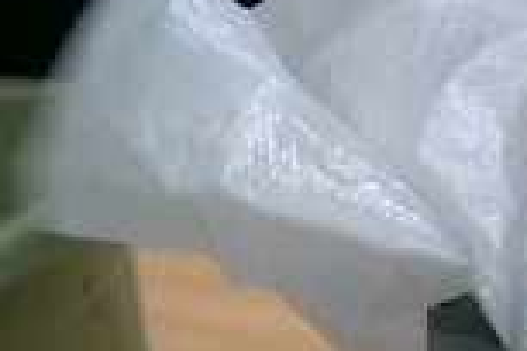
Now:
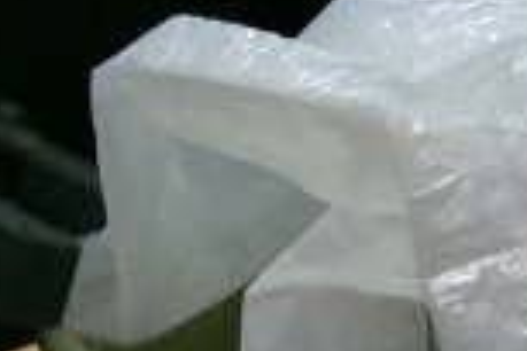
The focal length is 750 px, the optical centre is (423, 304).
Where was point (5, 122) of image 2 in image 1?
out of view
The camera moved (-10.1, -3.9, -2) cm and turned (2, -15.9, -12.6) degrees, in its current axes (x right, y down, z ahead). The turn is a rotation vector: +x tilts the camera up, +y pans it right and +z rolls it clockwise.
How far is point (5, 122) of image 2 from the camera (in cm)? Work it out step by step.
Match in image 1: out of view, so can't triangulate
Estimated depth ~ 21.8 cm
